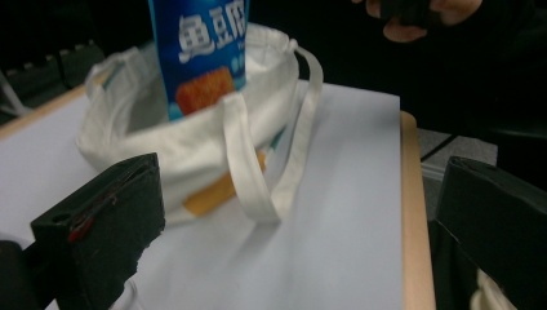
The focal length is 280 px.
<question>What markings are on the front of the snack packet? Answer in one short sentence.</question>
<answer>It has large white Chinese characters and a picture of a reddish-brown piece of food.</answer>
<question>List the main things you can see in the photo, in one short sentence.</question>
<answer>There is a cloth tote bag, a blue snack packet, a table, black gripper jaws and part of a person's hand.</answer>
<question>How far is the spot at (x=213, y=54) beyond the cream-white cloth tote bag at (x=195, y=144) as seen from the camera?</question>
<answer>around 5.6 cm</answer>
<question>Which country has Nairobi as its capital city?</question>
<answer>Kenya</answer>
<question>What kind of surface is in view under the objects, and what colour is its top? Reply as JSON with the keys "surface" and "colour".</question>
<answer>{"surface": "table", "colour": "white"}</answer>
